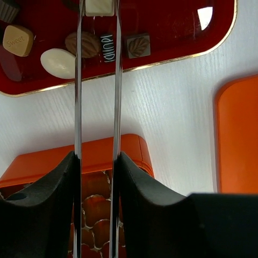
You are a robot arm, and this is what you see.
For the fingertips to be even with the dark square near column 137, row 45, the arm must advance 10 centimeters.
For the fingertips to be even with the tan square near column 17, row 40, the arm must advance 11 centimeters.
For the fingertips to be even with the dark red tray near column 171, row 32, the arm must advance 11 centimeters.
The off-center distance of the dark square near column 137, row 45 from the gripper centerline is 4 centimeters right.
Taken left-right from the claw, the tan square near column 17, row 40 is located 8 centimeters left.
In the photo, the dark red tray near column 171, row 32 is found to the right of the gripper.
